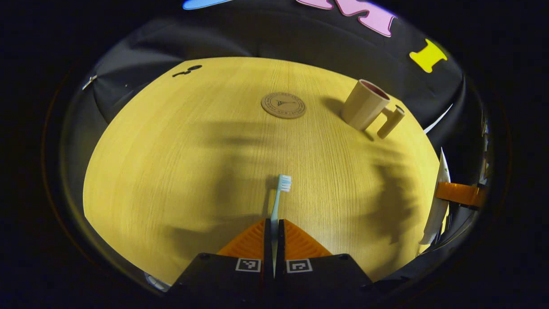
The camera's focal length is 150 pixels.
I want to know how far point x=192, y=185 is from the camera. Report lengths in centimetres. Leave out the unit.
16
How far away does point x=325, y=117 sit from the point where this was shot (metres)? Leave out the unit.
0.28
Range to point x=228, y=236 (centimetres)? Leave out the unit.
13
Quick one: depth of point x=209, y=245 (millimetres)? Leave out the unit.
118
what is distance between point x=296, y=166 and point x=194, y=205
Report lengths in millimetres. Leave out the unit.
148
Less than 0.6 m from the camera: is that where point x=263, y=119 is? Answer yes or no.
Yes.
